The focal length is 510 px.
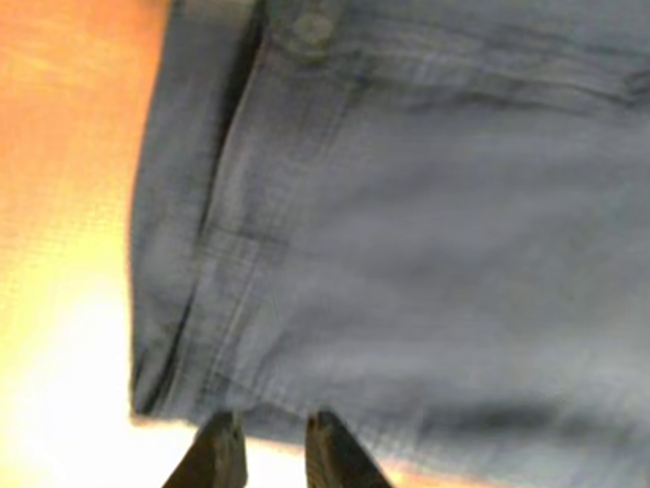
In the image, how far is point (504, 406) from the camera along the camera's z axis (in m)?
0.288

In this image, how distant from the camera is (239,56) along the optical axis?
22.9 cm

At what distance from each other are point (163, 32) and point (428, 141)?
133 mm

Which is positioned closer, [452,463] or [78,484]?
[78,484]

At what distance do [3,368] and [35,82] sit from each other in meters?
0.128

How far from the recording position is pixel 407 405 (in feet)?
0.892

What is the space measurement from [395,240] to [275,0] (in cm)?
12.5

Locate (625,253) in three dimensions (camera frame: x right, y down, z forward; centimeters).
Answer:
(16.4, 0.5, 29.8)

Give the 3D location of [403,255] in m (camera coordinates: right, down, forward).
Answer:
(0.038, 0.006, 0.260)

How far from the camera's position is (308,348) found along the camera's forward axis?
25.3 centimetres

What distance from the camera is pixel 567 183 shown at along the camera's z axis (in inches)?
11.09

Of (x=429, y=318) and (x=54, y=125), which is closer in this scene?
(x=54, y=125)

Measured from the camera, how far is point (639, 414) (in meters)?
0.314

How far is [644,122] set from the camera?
29.1 cm

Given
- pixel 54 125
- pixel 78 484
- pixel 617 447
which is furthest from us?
pixel 617 447

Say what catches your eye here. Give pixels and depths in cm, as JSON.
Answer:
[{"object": "denim", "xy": [477, 223], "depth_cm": 26.9}]

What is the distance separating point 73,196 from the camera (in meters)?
0.217

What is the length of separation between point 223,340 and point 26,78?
0.145 meters
